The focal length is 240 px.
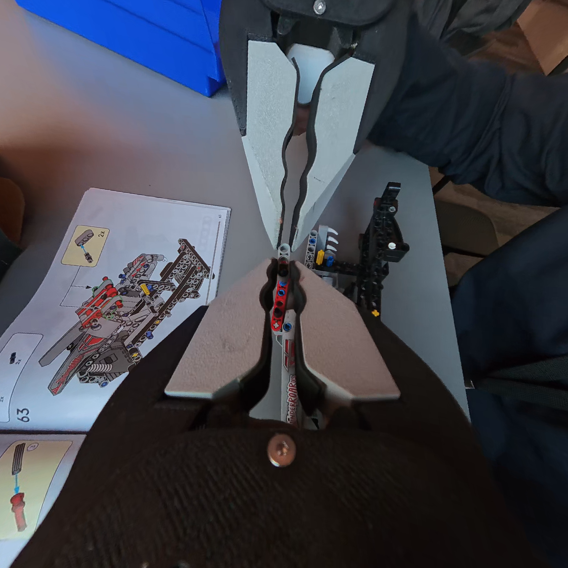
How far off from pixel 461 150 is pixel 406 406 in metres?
0.354

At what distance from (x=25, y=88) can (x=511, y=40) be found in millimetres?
4615

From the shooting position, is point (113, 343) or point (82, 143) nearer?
point (113, 343)

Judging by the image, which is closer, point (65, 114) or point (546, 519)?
point (546, 519)

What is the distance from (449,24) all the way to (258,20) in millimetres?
1032

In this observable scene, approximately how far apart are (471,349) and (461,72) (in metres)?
0.287

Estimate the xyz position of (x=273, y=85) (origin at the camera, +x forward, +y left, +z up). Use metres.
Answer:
(0.119, 0.005, 0.099)

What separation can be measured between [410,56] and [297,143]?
0.427 feet

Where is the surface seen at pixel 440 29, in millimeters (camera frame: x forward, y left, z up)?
(713, -468, 762)

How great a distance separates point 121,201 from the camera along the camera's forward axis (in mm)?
220

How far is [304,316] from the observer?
0.091 meters

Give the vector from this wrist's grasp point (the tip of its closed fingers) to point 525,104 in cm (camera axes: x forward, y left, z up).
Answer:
(10.3, -25.9, 17.7)

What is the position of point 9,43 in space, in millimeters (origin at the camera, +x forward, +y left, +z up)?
(271, 312, 274)

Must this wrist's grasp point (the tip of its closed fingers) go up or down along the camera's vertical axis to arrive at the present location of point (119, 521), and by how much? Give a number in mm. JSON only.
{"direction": "down", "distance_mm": 56}

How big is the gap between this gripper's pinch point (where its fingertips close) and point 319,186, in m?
0.048

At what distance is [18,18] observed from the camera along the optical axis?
0.949ft

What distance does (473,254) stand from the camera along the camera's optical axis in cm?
39.3

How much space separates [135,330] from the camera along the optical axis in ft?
0.571

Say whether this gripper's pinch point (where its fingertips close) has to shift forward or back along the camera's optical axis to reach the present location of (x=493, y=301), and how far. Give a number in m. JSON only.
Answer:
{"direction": "forward", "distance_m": 0.101}

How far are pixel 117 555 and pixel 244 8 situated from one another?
18.5cm

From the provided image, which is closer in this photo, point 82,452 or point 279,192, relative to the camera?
point 82,452

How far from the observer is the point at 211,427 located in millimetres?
57

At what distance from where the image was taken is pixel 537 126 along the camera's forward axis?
25.2 centimetres

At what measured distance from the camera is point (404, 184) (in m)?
0.302

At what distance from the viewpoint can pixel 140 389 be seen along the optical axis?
0.215ft

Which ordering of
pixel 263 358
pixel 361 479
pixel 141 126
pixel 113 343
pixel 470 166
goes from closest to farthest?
1. pixel 361 479
2. pixel 263 358
3. pixel 113 343
4. pixel 141 126
5. pixel 470 166

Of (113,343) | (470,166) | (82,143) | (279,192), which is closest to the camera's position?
(279,192)
